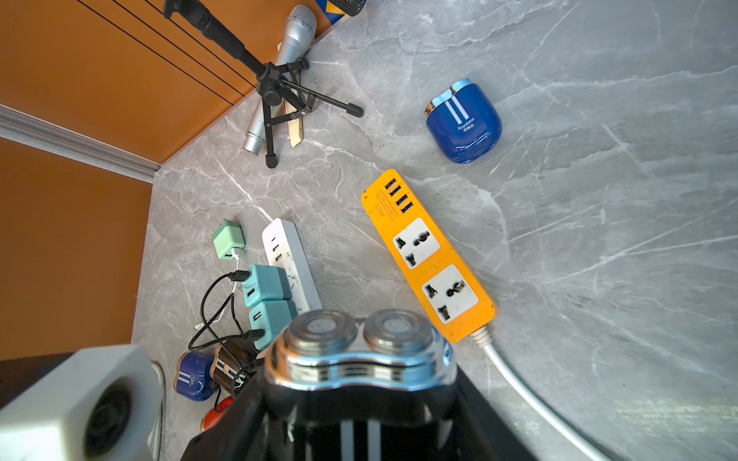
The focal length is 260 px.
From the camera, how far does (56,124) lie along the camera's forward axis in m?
0.559

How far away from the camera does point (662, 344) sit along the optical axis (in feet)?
0.551

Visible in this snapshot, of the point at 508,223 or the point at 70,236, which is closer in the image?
the point at 508,223

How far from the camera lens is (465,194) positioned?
253mm

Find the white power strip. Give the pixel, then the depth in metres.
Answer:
(287, 260), 0.323 metres

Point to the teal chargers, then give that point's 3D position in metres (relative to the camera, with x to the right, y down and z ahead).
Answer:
(266, 285), at (-0.103, 0.061, 0.282)

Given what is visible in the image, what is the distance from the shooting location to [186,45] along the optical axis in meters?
0.452

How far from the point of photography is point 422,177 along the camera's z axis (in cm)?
28.1

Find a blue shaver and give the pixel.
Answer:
[464,120]

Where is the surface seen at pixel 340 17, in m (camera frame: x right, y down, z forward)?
(-0.034, -0.335, 0.445)

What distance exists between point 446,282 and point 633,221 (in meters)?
0.138

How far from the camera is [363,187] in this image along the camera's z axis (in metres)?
0.319

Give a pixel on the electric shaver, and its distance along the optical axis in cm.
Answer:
[360, 360], 6.4 cm

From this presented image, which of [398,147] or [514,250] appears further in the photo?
[398,147]

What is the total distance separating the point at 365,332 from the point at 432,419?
0.081 feet

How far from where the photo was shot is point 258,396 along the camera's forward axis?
0.066m

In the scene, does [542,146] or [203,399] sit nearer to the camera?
[542,146]

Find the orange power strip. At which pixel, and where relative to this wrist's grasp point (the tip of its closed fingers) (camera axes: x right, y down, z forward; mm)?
(429, 256), offset (60, -25, 132)

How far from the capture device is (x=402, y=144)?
11.95 inches

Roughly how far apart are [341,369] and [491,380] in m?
0.204

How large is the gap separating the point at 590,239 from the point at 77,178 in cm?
91.2

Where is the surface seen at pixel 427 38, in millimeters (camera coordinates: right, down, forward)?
(82, -215, 318)

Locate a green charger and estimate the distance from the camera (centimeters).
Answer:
(227, 241), 40.0 centimeters
